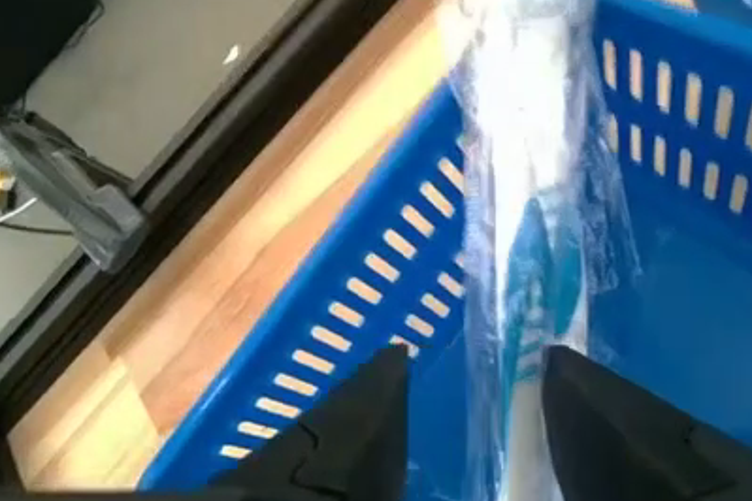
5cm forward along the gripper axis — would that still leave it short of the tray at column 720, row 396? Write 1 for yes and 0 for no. 0
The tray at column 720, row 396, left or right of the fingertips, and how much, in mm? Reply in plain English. Taken left-right from the claw, the tray at column 720, row 396 is located 59mm to the right.
